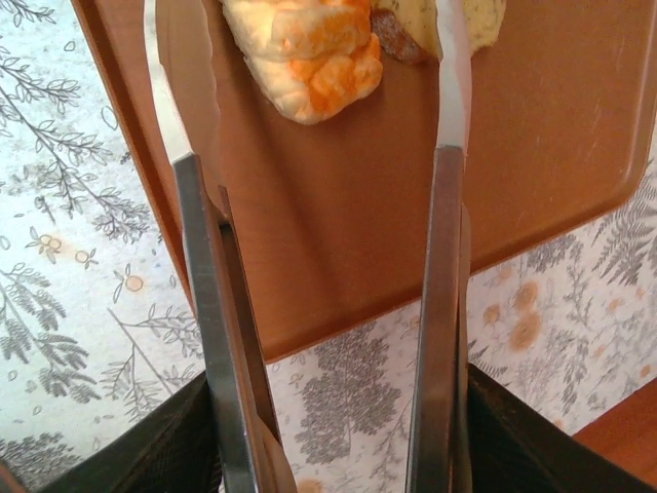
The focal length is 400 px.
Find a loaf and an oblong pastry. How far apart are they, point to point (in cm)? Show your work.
Loaf: pixel (402, 23), depth ≈ 19.2 cm
Oblong pastry: pixel (311, 51), depth ≈ 15.7 cm
Difference across the image ≈ 5.3 cm
Depth difference = 19.2 − 15.7 = 3.5 cm
Distance = √(difference across the image² + depth difference²) = √(5.3² + 3.5²) = 6.4 cm
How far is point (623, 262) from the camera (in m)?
0.399
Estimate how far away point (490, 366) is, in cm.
36.3
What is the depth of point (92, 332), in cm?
20.7
